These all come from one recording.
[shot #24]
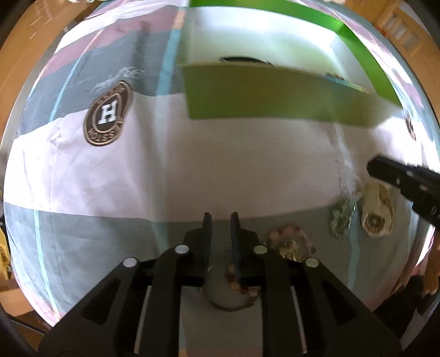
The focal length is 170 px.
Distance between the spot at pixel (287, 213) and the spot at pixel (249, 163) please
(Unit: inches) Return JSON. {"result_in": 2}
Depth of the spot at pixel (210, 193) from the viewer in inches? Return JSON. {"result_in": 6}
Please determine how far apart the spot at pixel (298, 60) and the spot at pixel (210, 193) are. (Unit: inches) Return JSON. {"result_in": 9}
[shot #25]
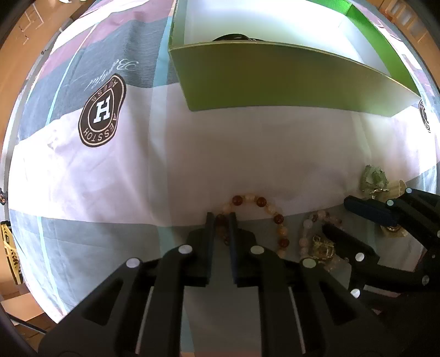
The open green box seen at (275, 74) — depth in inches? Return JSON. {"result_in": 4}
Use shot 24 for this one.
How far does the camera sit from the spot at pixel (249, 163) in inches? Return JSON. {"result_in": 6}
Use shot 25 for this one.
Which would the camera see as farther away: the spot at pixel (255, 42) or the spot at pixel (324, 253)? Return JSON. {"result": "spot at pixel (324, 253)"}
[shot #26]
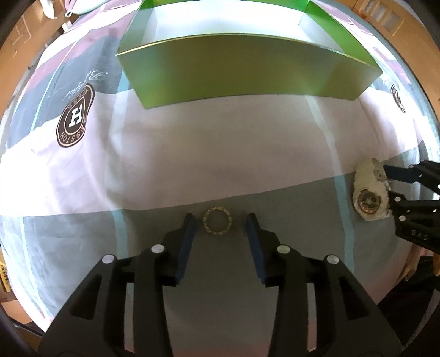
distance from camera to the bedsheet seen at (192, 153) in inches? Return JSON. {"result_in": 5}
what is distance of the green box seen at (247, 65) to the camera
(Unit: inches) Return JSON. {"result_in": 4}
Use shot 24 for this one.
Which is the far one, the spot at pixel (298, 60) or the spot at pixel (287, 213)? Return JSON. {"result": "spot at pixel (298, 60)"}
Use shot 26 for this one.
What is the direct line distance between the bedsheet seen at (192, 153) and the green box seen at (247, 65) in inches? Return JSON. {"result_in": 3}
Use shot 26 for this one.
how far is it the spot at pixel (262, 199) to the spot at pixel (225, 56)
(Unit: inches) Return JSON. {"result_in": 4}
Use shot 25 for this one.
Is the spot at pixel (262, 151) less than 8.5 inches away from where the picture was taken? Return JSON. {"result": true}
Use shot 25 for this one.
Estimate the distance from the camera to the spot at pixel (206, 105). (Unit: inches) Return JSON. {"result_in": 5}
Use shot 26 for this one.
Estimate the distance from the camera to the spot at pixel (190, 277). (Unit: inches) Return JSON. {"result_in": 4}
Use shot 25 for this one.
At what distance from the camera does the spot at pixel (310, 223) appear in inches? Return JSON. {"result_in": 5}
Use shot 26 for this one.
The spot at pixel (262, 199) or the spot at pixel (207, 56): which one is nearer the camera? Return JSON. {"result": "spot at pixel (207, 56)"}
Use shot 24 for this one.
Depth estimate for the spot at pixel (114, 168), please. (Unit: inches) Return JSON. {"result_in": 6}
